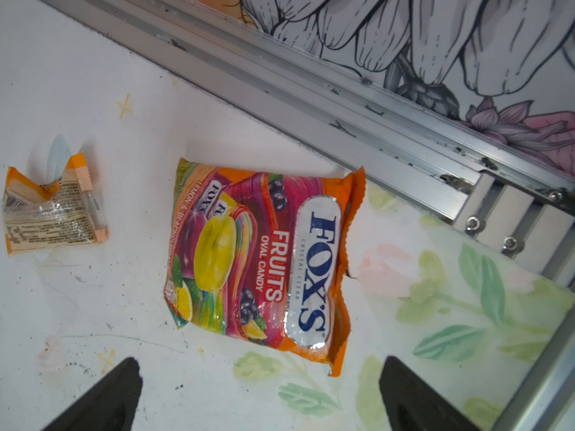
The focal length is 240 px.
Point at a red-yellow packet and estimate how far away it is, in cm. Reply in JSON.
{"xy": [257, 263], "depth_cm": 17.0}
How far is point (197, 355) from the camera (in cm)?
21.8
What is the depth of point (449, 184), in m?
0.200
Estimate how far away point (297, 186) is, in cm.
17.7
